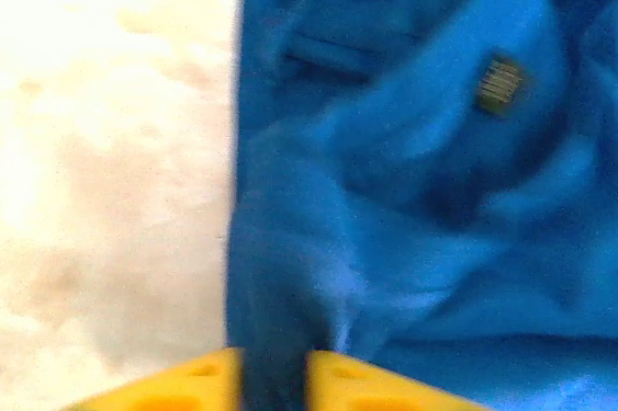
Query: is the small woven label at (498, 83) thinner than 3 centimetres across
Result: Yep.
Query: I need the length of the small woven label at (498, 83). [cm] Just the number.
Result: 2
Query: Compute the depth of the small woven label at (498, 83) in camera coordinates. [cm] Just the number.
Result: 16
